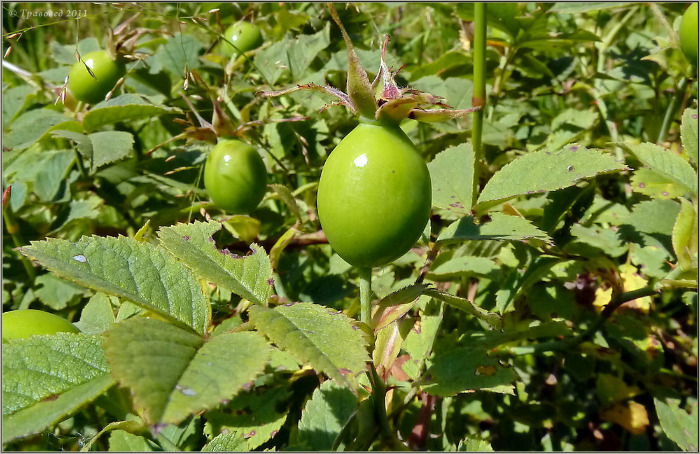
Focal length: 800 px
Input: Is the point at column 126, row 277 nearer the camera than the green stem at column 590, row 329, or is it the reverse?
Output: point at column 126, row 277
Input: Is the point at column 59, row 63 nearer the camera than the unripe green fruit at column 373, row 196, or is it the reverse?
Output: unripe green fruit at column 373, row 196
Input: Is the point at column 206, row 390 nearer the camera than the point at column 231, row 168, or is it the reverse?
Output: point at column 206, row 390
